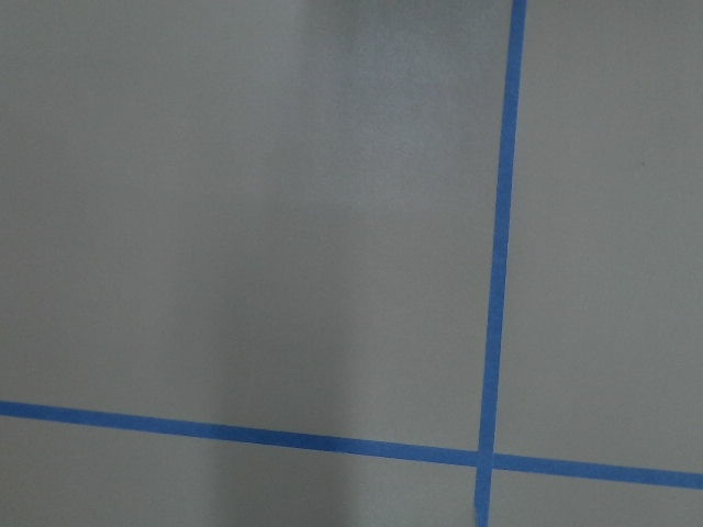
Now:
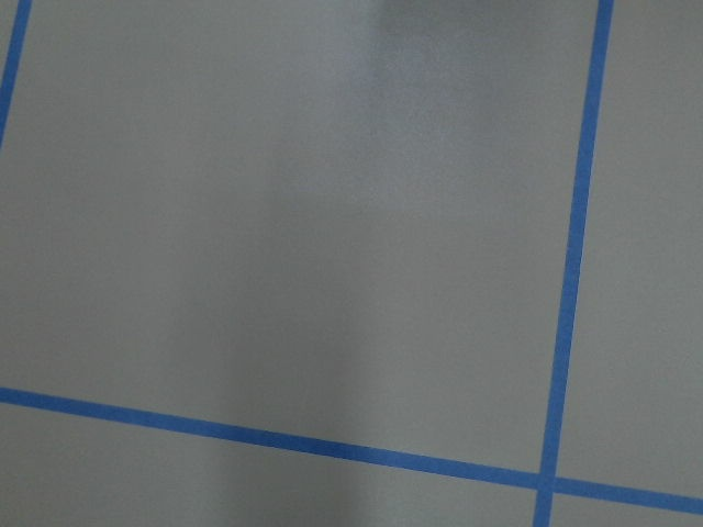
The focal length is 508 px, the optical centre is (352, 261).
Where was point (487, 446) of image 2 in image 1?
[427, 427]
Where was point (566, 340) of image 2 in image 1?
[498, 322]
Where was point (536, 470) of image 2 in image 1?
[475, 448]
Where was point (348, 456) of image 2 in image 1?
[294, 444]
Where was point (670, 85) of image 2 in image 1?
[586, 72]
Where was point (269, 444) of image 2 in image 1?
[218, 436]
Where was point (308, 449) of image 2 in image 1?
[255, 440]
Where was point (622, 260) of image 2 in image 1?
[547, 242]
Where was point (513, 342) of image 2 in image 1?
[447, 325]
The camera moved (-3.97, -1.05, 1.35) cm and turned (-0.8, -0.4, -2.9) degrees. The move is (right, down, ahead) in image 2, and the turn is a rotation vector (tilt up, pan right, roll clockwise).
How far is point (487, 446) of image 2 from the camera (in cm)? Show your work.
In image 1: (427, 427)
Lens distortion: small
With the camera's turn undone = (427, 427) rotated by (0.8, 0.4, 2.9) degrees = (422, 423)
Parallax in x = 422 - 487 = -65 px
Pixels from centre = 422 - 352 = 70 px
Depth = (focal length * move right - pixels from centre * move ahead) / parallax = (508 * (-3.97) - 70 * 1.35) / (-65) = (-2016.76 - 94.5) / (-65) = -2111.26 / (-65) = 32.5 cm
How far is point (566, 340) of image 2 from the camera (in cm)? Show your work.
In image 1: (498, 322)
Lens distortion: small
With the camera's turn undone = (498, 322) rotated by (0.8, 0.4, 2.9) degrees = (498, 322)
Parallax in x = 498 - 566 = -68 px
Pixels from centre = 498 - 352 = 146 px
Depth = (focal length * move right - pixels from centre * move ahead) / parallax = (508 * (-3.97) - 146 * 1.35) / (-68) = (-2016.76 - 197.1) / (-68) = -2213.86 / (-68) = 32.6 cm
